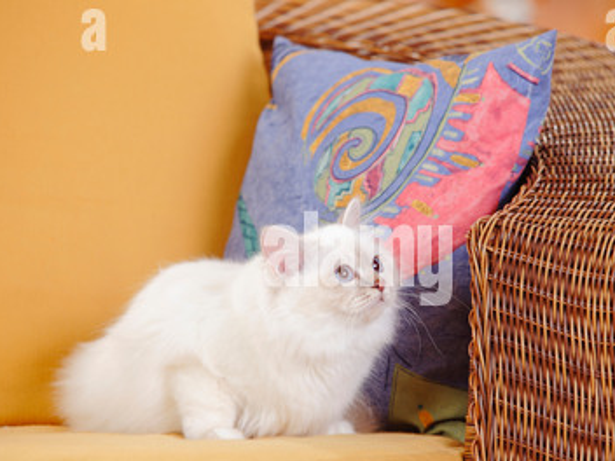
[request] the decorative pillow how wide
(Unit: inches)
[reply] roughly 13.9 inches
[request] Camera distance of the decorative pillow? (Unit: inches)
[reply] roughly 43.3 inches
[request] Estimate depth: the white fluffy kitten. (Unit: inches)
[reply] roughly 42.0 inches
[request] how far between the decorative pillow at pixel (400,189) and the white fluffy kitten at pixel (241,341)
(Unit: inches)
[reply] roughly 8.2 inches
